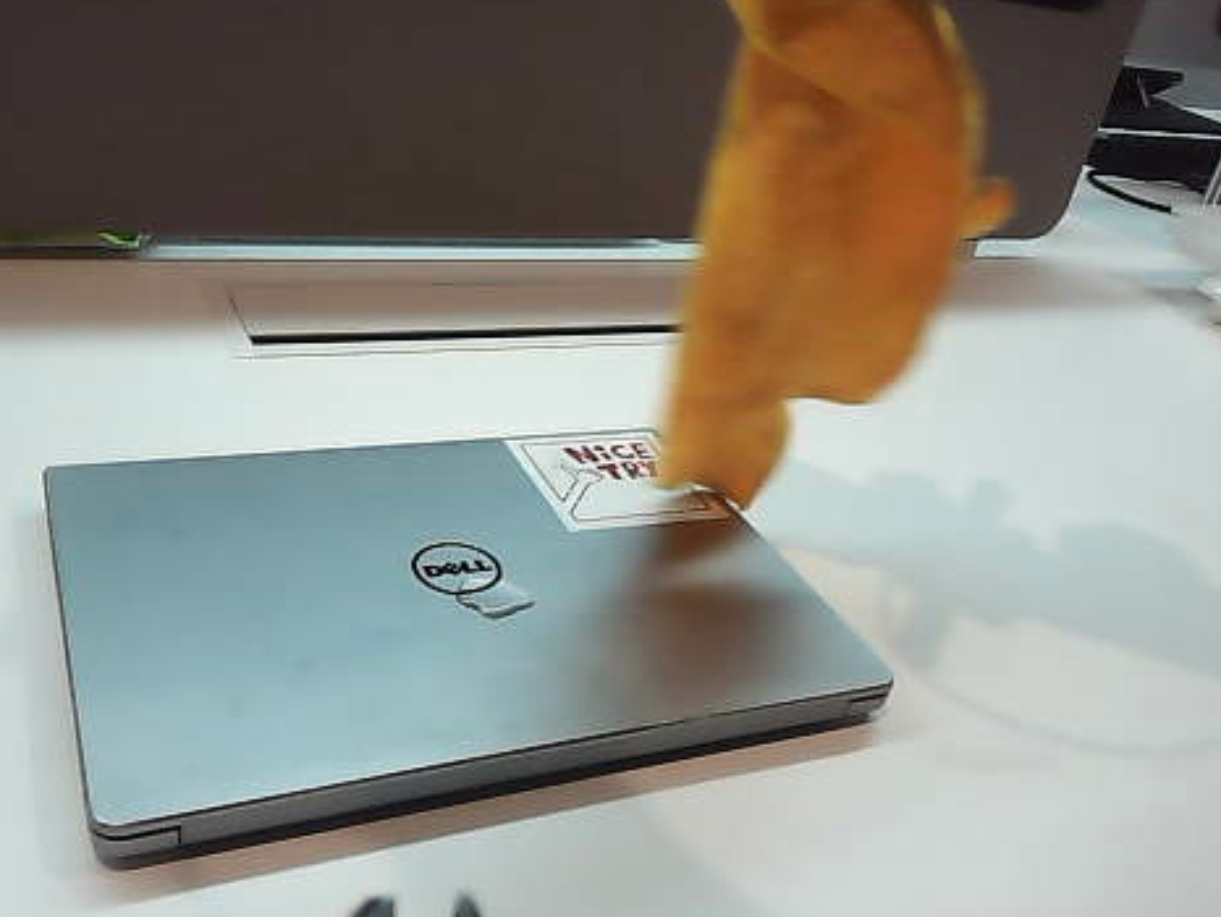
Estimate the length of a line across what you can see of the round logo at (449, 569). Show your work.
True size ≈ 4.0 cm
Endpoints: (412, 569), (501, 569)
Size in pixels = 501 - 412 = 89 px
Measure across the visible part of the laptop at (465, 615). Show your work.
True size ≈ 32.0 cm
Endpoints: (70, 668), (795, 572)
Size in pixels = √((795 - 70)² + (668 - 572)²) = 731 px
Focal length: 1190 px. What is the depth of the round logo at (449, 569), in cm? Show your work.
Depth = focal length · true size / size in pixels = 1190 · 4.0 / 89 = 53.5 cm
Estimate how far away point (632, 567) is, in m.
0.548
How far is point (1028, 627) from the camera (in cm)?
59.6
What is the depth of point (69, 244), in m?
0.804
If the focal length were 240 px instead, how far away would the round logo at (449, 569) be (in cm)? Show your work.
Depth = focal length · true size / size in pixels = 240 · 4.0 / 89 = 10.8 cm
